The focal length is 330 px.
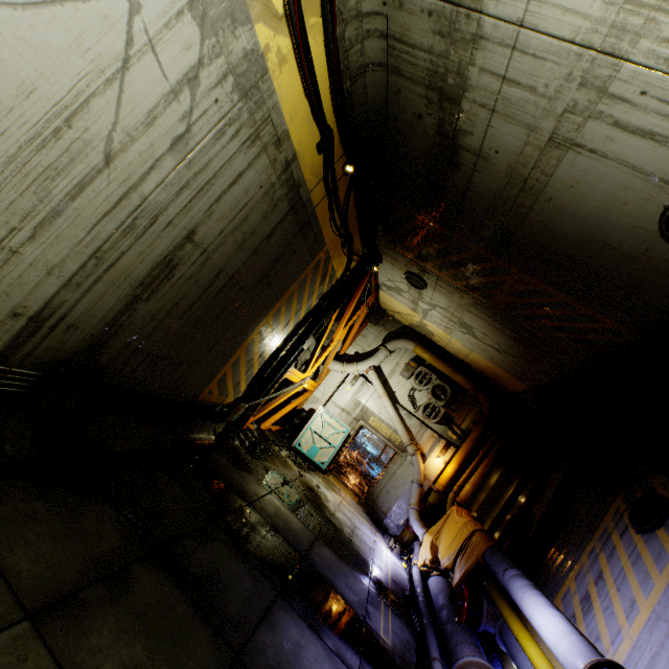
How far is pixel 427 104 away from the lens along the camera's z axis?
5.09 metres

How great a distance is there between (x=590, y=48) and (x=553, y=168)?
1.47 metres

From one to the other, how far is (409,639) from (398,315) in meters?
10.6

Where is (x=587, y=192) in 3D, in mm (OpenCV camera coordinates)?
(3469, -1939, 4578)

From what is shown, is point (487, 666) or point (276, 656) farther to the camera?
point (487, 666)

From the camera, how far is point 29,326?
11.5 feet

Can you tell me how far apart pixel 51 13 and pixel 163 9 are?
34.7 inches

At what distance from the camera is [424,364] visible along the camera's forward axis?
1456cm

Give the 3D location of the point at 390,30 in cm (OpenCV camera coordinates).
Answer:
(76, -411, 453)

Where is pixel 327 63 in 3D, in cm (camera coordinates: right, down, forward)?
(-9, -369, 455)

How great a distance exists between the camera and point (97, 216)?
3.41m

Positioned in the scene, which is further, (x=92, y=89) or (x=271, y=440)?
(x=271, y=440)

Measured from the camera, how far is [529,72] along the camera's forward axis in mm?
3865

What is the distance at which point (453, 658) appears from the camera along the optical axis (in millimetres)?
6230

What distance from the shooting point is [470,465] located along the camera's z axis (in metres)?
12.2

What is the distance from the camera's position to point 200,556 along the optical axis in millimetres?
4598

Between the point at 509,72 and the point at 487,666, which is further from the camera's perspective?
the point at 487,666

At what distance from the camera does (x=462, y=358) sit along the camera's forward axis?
540 inches

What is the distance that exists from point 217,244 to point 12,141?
2497mm

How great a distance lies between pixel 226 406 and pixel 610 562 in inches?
336

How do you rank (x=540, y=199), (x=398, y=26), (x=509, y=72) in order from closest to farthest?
1. (x=509, y=72)
2. (x=398, y=26)
3. (x=540, y=199)

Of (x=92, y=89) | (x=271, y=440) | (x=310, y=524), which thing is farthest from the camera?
(x=271, y=440)

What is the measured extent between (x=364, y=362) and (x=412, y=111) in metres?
10.1
